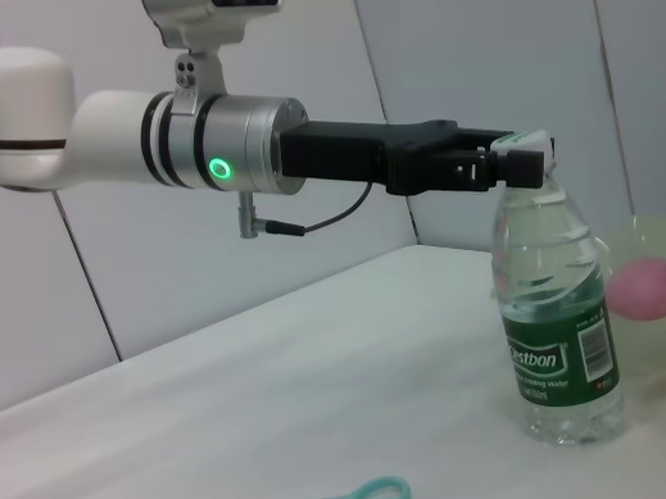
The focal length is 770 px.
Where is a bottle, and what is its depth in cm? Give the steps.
Position in the image: (549, 291)
Opposite edges: (518, 134), (582, 443)
Apparent size = √((582 - 518)² + (443 - 134)²) = 316 px
True size ≈ 17.9 cm
Depth = focal length · true size / apparent size = 770 · 17.9 / 316 = 43.6 cm
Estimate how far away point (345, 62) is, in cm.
97.6
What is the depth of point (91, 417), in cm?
71.8
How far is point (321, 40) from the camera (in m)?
0.95
